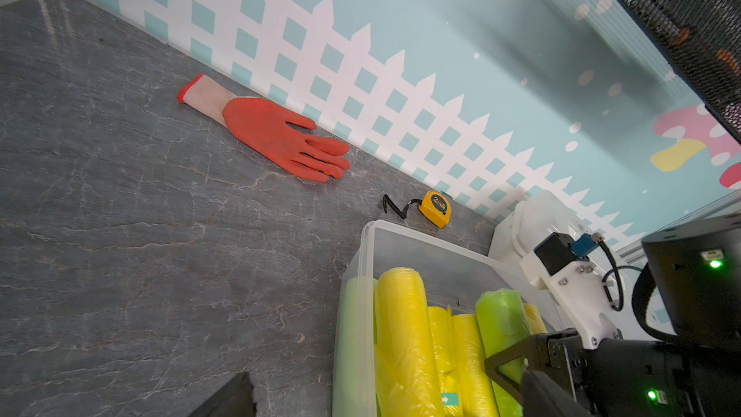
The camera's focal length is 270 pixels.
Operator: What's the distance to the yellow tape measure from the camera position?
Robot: Approx. 0.482 m.
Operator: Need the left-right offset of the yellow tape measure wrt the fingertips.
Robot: Right by 0.088 m.
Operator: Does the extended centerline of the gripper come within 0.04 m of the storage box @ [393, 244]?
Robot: No.
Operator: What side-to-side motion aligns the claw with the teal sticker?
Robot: Right by 0.068 m.
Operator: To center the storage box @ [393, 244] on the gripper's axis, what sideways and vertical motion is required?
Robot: Right by 0.010 m, then down by 0.055 m.
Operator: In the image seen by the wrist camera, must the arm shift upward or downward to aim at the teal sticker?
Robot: Down.
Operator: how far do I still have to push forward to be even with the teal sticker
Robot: Approx. 0.112 m.
